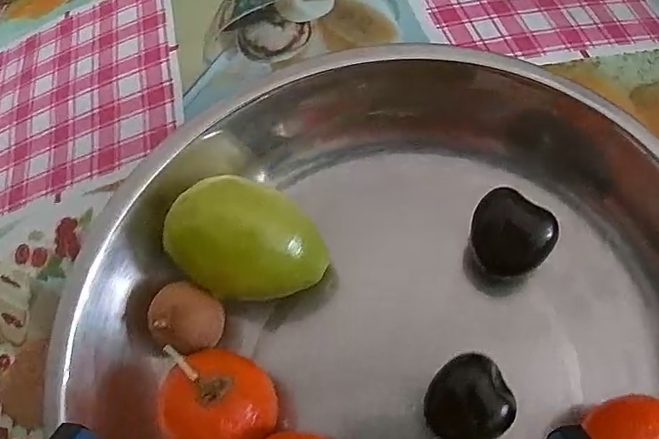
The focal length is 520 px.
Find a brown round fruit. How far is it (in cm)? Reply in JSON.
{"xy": [184, 314], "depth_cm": 16.8}
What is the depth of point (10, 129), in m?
0.24
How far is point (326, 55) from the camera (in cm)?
17.9
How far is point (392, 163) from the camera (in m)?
0.19
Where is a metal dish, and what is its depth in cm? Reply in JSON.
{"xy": [388, 145], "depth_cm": 19.4}
